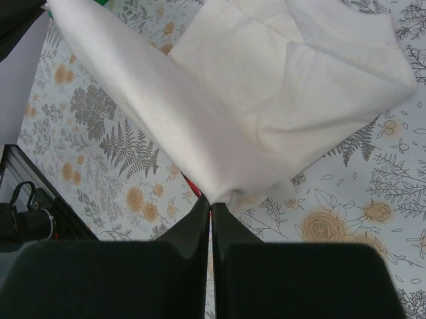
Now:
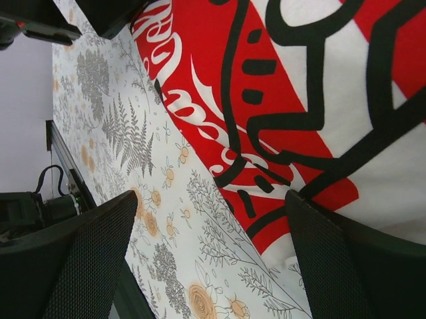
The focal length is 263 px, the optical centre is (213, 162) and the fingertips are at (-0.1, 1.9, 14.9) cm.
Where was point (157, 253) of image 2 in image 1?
[154, 234]
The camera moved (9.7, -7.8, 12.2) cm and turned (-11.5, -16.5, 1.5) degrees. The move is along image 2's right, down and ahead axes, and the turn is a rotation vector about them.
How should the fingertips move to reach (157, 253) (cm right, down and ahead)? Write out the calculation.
In image 1: (154, 234)
Lens distortion: small
Corrected for the turn = (154, 234) rotated by (11.5, 16.5, -1.5) degrees = (233, 179)
Parallax in x = 233 - 157 = 76 px
Pixels from centre = 233 - 213 = 20 px
Depth = (focal length * move right - pixels from centre * move ahead) / parallax = (263 * 9.7 - 20 * 12.2) / 76 = (2551.1 - 244) / 76 = 2307.1 / 76 = 30.4 cm
Right of the camera = (x - centre x) * depth / focal length = (157 - 213) * 30.4 / 263 = -6.5 cm
Down from the camera = (y - centre y) * depth / focal length = (253 - 162) * 30.4 / 263 = 10.5 cm
From the fingertips = (right, down, depth) - fingertips = (-6.5, 10.5, 30.4) - (-0.1, 1.9, 14.9) = (-6.4, 8.6, 15.5) cm
Would closing now pinch that exact spot? no
